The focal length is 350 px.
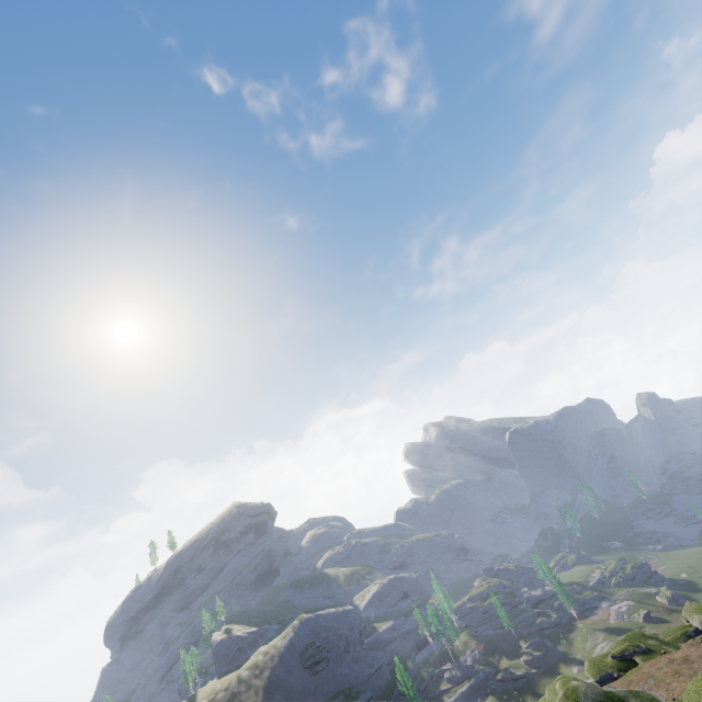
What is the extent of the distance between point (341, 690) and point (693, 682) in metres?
82.3

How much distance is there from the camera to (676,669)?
36875 mm

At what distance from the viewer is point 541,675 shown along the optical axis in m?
77.9

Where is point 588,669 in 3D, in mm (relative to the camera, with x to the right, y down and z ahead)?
(28838, 38696, 42625)

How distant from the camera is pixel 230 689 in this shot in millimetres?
79500

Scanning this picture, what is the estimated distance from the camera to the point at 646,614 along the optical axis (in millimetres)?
78688

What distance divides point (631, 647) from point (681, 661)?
5.39 meters

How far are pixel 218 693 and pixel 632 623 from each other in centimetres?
9463

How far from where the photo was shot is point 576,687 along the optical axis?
91.9 feet

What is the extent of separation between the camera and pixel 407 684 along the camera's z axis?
3078 inches

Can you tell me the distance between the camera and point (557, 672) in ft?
252

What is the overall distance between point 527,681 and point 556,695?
49.9 m

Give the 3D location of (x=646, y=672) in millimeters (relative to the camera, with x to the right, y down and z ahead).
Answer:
(32187, 35054, 38219)

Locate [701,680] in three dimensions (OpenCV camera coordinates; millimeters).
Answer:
(23151, 21775, 23188)

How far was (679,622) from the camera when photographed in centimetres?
7488

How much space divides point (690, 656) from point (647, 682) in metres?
6.19

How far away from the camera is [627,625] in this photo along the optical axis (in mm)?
79188
